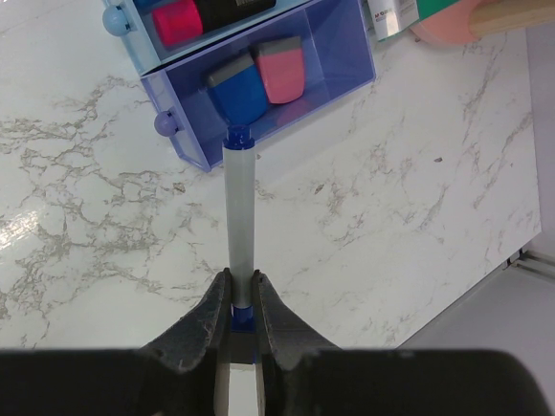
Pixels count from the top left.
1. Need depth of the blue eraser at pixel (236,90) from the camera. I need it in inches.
12.2in
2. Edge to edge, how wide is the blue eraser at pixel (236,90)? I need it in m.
0.045m
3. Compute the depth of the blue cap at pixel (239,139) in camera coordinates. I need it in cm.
11.0cm
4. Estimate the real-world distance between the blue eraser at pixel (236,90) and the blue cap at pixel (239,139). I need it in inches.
8.7in
